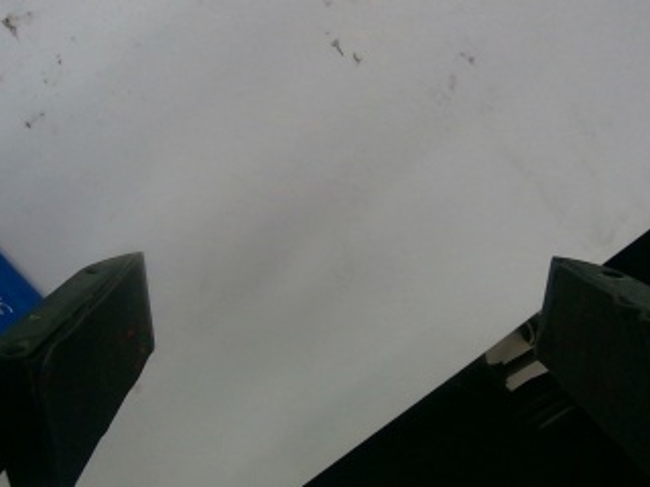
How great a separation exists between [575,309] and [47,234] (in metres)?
0.207

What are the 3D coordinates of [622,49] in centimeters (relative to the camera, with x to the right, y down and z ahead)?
(14.4, -9.5, 22.2)

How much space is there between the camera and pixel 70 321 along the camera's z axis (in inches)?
2.54

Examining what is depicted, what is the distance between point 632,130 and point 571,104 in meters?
0.036

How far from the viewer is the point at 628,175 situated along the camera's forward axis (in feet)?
0.764

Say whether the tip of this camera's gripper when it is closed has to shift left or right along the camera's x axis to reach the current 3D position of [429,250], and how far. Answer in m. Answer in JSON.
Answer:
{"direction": "right", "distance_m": 0.049}

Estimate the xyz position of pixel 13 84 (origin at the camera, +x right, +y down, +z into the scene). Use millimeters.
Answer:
(-137, -70, 184)

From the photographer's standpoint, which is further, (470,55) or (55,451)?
(470,55)

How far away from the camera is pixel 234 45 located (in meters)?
0.196

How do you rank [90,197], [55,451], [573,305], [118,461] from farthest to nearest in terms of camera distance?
[118,461] > [90,197] > [573,305] > [55,451]

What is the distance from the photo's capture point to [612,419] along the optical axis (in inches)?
3.11

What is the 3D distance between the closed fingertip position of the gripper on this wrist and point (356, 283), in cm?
10.8

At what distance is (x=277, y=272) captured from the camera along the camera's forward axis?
0.214 m

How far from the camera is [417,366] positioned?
0.760 feet

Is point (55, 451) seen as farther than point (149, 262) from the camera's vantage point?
No

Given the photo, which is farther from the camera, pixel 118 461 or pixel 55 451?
pixel 118 461

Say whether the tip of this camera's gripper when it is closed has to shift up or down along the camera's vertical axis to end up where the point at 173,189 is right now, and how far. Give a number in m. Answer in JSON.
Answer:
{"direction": "up", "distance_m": 0.033}

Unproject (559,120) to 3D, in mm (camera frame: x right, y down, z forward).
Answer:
(115, -61, 223)

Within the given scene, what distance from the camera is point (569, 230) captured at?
233 mm

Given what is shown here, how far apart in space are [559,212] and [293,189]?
0.136 meters

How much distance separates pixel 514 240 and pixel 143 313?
7.67 inches

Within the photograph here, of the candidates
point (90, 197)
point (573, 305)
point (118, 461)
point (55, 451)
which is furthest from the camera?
point (118, 461)

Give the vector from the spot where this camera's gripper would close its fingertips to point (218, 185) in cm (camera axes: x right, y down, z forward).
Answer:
(-5.3, -3.5, 8.9)

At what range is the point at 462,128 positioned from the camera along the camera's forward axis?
0.710 ft

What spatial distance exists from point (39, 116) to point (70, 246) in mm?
59

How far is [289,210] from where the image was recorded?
8.27 inches

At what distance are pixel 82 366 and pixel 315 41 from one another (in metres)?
0.178
